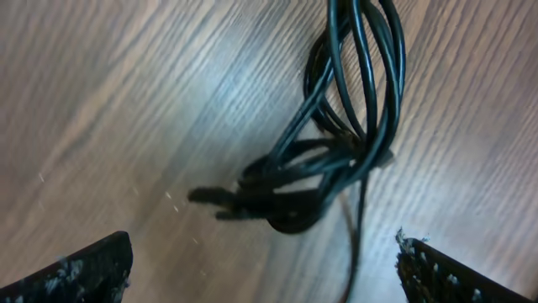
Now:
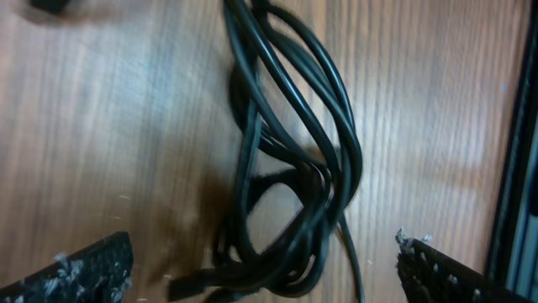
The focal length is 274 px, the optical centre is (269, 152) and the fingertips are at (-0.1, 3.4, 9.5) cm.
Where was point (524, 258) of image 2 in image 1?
out of view
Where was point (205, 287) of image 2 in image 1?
[222, 201]
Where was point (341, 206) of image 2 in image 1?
[362, 167]
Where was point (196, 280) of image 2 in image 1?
[218, 194]
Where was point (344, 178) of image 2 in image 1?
[377, 135]
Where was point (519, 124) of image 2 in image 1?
out of view
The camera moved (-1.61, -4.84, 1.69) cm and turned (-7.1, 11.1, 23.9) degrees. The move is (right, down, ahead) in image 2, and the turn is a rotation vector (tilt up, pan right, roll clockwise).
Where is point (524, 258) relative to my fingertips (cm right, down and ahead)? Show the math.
In image 1: out of view, so can't triangulate
Depth by eye ≈ 23.0 cm
Right of the camera ≈ 21.6 cm
Down from the camera ≈ 9.0 cm
From the fingertips = (right, down, depth) - fingertips = (21.6, 9.0, 23.0) - (-0.1, 3.4, 9.5) = (21.7, 5.6, 13.5) cm
Between the fingers? no
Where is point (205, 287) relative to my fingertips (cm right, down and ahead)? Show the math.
In image 1: (222, 201)
Lens distortion: small
Without the rotation = (222, 201) rotated by (7.1, -11.1, -23.9) degrees = (186, 195)
Parallax in y = 195 - 287 = -92 px
Pixels from centre = 195 - 152 = 43 px
Depth = (focal length × move down - pixels from centre × move ahead) / parallax = (274 × (-4.84) - 43 × 1.69) / (-92) = (-1326.16 - 72.67) / (-92) = -1398.83 / (-92) = 15.2 cm
Right of the camera = (x - centre x) × depth / focal length = (205 - 269) × 15.2 / 274 = -3.6 cm
Down from the camera = (y - centre y) × depth / focal length = (287 - 152) × 15.2 / 274 = 7.5 cm
From the fingertips = (right, down, depth) - fingertips = (-3.6, 7.5, 15.2) - (-0.1, 3.4, 9.5) = (-3.5, 4.1, 5.7) cm
Between the fingers? no
